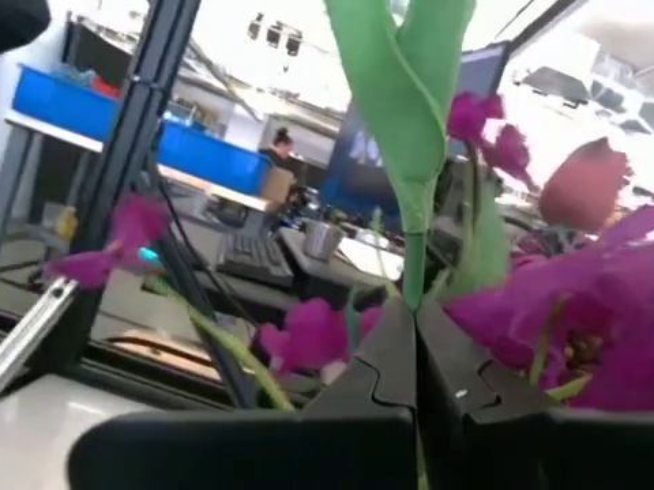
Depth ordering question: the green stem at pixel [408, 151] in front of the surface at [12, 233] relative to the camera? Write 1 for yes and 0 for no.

1

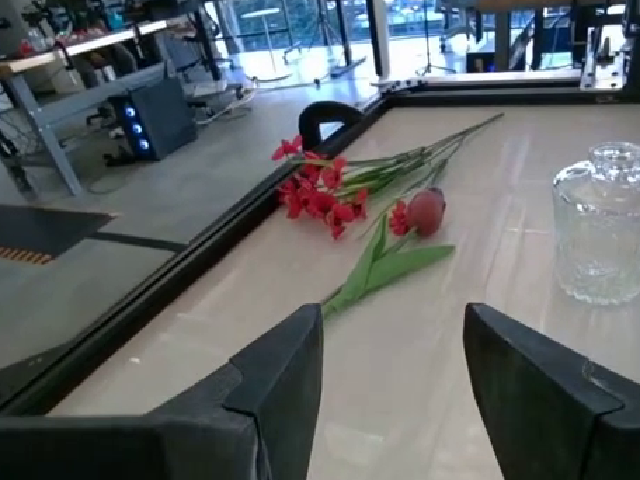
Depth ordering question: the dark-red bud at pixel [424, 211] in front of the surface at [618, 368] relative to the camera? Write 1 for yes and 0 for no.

0

